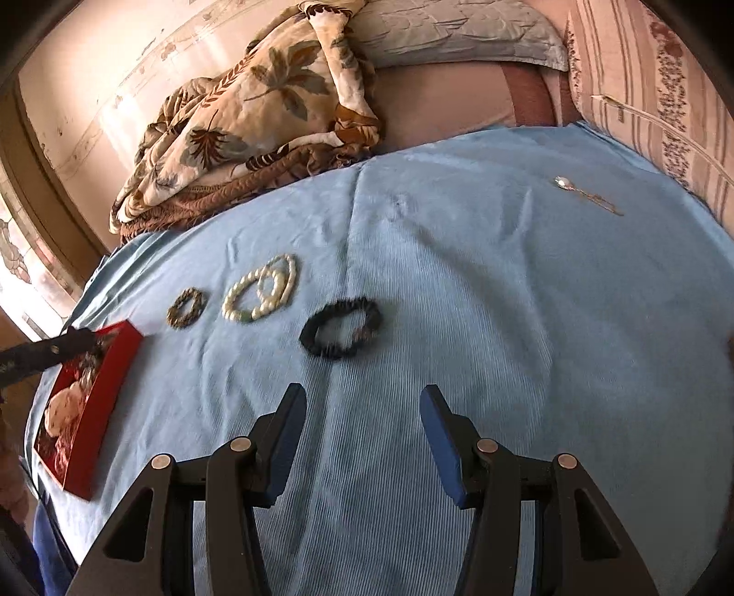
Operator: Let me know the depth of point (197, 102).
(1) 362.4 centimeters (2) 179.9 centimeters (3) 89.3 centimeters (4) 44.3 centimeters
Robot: (4)
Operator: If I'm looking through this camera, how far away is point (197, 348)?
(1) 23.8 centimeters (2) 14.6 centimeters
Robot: (1)
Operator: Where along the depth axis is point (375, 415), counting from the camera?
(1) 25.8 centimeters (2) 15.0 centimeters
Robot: (2)
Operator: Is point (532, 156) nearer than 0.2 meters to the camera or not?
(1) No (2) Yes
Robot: (1)
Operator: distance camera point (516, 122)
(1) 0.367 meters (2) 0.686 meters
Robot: (1)
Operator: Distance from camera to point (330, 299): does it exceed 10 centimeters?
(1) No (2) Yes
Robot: (2)
